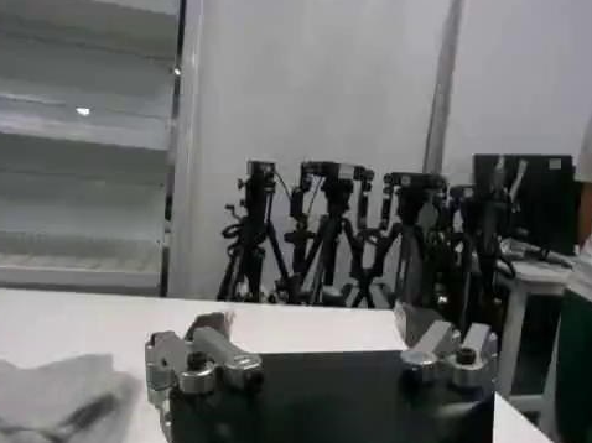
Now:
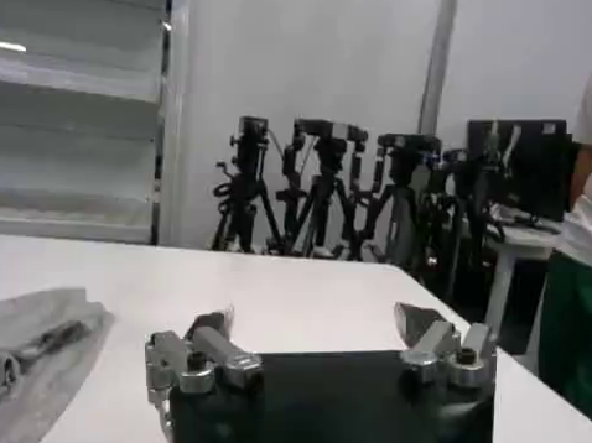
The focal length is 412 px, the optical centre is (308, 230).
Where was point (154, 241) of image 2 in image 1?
[164, 286]
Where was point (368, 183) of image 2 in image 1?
[375, 221]
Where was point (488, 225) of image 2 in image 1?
[498, 262]
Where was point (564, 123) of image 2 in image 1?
[569, 158]
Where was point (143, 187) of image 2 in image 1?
[153, 229]
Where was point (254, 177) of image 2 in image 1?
[262, 221]
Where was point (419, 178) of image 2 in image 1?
[426, 216]
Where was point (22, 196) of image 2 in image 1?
[36, 241]
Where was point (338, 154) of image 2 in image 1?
[345, 194]
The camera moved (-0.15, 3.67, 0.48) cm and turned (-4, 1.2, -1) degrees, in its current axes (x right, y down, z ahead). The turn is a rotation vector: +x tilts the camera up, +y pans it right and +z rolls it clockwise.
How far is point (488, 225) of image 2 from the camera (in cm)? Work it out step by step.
Same point in image 1: (498, 262)
Lens distortion: small
Corrected for the turn = (498, 262) rotated by (4, -1.2, 1) degrees = (487, 236)
Shift in y = 236 - 225 = 11 px
Pixels from centre = 236 - 230 = 6 px
Depth = (focal length * move down - pixels from centre * move ahead) / shift = (412 * 3.67 - 6 * 0.48) / 11 = (1512.04 - 2.88) / 11 = 1509.16 / 11 = 137.2 cm
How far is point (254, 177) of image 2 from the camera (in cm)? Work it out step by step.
Same point in image 1: (262, 221)
Lens distortion: small
Corrected for the turn = (262, 221) rotated by (4, -1.2, 1) degrees = (253, 191)
Shift in y = 191 - 177 = 14 px
Pixels from centre = 191 - 230 = -39 px
Depth = (focal length * move down - pixels from centre * move ahead) / shift = (412 * 3.67 - (-39) * 0.48) / 14 = (1512.04 - (-18.72)) / 14 = 1530.76 / 14 = 109.3 cm
